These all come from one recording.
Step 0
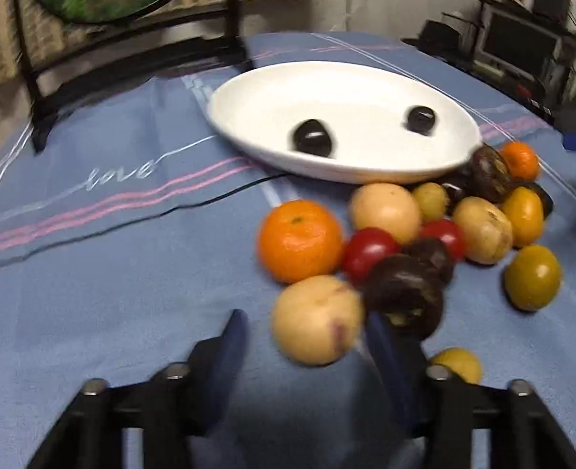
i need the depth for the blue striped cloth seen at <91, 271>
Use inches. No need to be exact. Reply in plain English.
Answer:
6 inches or so.
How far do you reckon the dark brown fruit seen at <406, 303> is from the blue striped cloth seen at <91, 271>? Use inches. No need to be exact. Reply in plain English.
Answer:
The distance is about 7 inches.
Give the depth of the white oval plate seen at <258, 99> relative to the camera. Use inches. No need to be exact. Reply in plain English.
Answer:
Roughly 11 inches.
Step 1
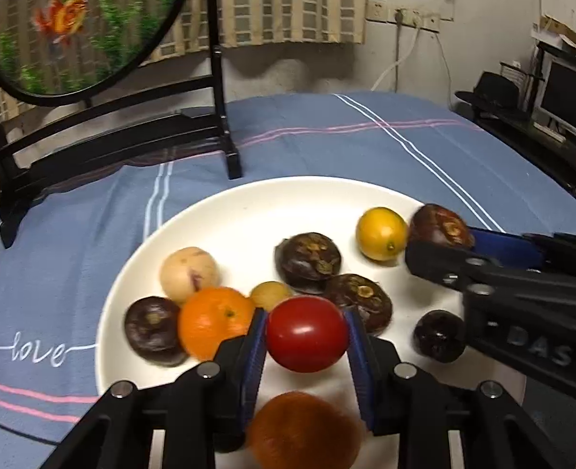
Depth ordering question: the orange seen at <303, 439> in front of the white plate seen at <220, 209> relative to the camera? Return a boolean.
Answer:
True
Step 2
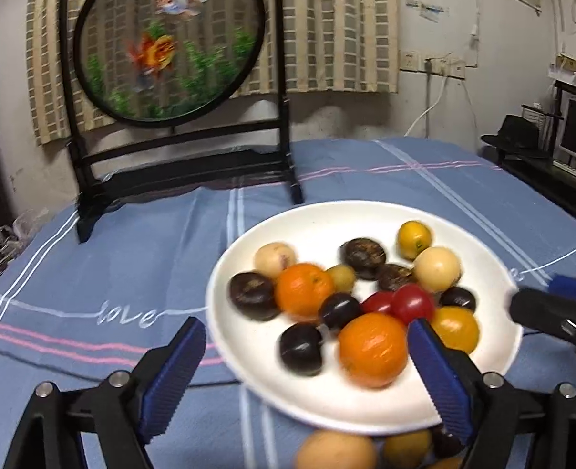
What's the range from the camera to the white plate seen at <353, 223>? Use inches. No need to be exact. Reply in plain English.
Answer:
Roughly 13 inches from the viewpoint.
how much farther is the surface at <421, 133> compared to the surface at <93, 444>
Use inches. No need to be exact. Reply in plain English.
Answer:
38 inches, approximately.
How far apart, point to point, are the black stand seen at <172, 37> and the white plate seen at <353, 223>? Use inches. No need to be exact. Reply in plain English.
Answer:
My estimate is 14 inches.
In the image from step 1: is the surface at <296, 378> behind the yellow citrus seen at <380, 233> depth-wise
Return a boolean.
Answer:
False
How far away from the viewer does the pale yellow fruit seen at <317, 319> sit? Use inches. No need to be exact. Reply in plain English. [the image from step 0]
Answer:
Close to 4 inches.
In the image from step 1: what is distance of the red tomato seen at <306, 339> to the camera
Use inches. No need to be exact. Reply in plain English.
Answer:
4 inches or so.
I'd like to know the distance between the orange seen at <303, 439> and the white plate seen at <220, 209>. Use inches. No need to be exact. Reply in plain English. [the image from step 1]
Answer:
I'd say 7 inches.
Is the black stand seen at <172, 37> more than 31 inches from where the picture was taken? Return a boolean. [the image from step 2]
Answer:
False
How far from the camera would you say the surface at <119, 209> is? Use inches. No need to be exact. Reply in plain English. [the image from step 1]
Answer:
Close to 11 inches.
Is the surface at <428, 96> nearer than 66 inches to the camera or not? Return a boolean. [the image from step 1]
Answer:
True
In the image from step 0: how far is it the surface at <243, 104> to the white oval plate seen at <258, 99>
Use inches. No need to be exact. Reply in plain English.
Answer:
I get 1 inch.
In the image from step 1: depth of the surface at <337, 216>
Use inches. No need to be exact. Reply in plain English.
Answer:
About 9 inches.
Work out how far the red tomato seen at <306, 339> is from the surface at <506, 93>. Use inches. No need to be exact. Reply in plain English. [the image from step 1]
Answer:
My estimate is 48 inches.
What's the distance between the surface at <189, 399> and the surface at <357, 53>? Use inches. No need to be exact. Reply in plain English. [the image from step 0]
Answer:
About 22 inches apart.
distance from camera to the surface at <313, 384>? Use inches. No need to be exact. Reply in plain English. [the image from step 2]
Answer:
That's 7 inches.
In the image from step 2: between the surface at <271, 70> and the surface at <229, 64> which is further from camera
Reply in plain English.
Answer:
It would be the surface at <271, 70>.
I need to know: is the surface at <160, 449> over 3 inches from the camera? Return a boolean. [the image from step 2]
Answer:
True
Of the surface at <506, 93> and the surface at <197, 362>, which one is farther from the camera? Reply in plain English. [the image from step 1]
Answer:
The surface at <506, 93> sits farther back.
